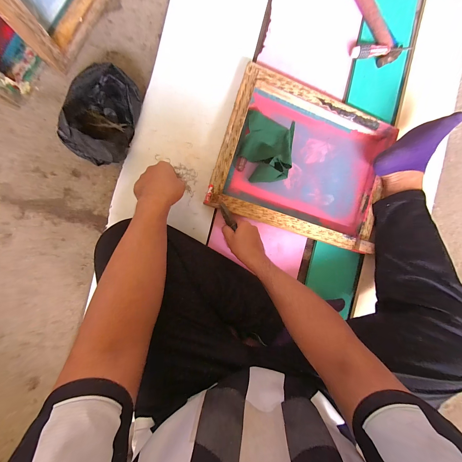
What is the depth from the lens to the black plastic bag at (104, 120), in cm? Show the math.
Edges: (116, 66), (83, 158)
Actual size parallel to the image plane ≈ 21.2 cm
Apparent size = √((116 − 83)² + (158 − 66)²) = 98 px
Focal length ≈ 210 px
Depth = focal length × actual size / apparent size = 210 × 21.2 / 98 = 45.4 cm
